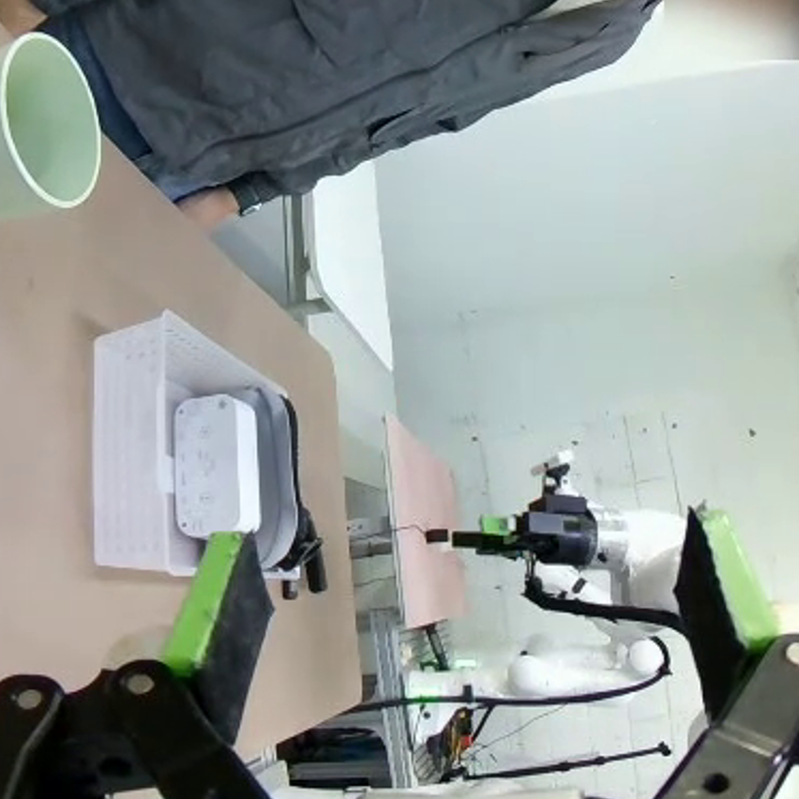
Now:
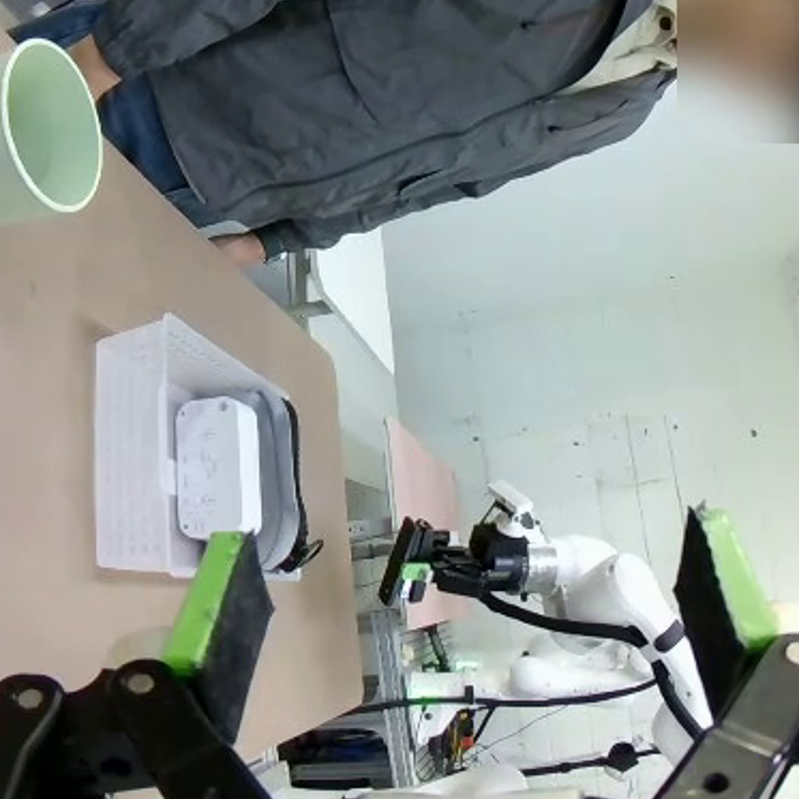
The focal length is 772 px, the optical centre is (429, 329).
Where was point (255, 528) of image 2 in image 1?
[254, 526]
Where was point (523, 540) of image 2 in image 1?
moved
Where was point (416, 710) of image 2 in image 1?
[414, 708]
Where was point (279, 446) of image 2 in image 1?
[278, 444]
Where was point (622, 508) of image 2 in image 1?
[620, 507]
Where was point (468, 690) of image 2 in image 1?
[466, 689]
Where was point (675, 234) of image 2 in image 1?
[674, 233]
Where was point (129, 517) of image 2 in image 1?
[127, 516]
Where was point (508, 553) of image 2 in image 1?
moved
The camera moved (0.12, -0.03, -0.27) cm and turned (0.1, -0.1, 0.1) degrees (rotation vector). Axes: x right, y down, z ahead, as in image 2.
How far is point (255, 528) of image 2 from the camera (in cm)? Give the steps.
In image 1: (254, 526)
Lens distortion: too large to triangulate
Depth by eye ≈ 71.7 cm
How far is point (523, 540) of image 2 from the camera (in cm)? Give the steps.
In image 1: it moved, so can't triangulate
Depth by eye ≈ 100.1 cm
